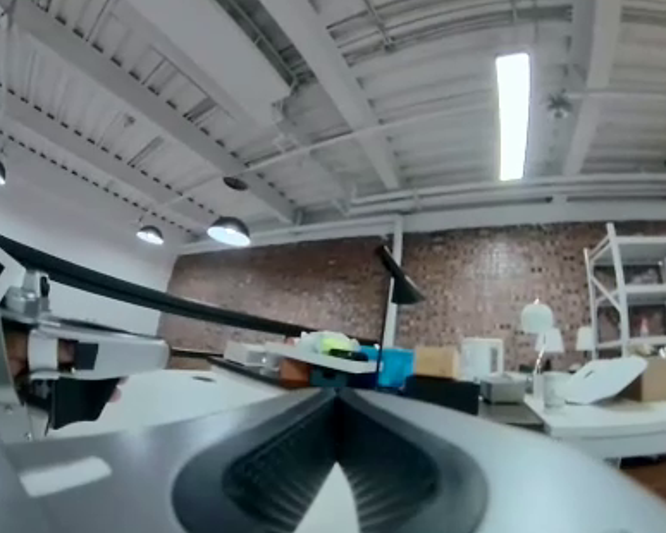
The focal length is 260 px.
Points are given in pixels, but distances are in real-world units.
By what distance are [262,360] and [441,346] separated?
2.11 metres

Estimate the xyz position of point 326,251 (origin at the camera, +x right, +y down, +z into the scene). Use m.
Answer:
(-0.100, -0.213, 3.742)

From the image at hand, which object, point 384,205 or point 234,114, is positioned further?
point 384,205

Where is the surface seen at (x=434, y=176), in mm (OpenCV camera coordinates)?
(1224, -1093, 2923)

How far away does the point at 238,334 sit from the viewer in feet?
13.36

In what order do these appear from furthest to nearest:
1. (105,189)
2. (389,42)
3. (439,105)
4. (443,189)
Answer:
(105,189), (443,189), (439,105), (389,42)

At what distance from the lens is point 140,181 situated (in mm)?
3742

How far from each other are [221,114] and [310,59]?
1411 millimetres

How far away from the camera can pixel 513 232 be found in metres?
2.52

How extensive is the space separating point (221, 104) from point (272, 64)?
695mm

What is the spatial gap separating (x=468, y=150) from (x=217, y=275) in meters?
4.69

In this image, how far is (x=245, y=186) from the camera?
2854 millimetres

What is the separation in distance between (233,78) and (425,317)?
2.91m

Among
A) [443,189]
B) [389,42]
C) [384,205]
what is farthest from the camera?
[384,205]

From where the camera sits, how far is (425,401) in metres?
0.61

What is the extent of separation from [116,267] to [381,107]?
18.649 feet

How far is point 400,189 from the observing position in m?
2.90

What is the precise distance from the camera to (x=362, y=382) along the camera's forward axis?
2.716ft

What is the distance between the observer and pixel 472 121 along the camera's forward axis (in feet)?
6.73

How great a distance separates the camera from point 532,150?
2.13m

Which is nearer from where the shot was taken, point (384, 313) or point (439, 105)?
point (439, 105)

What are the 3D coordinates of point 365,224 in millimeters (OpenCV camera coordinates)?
(441, -572, 3464)
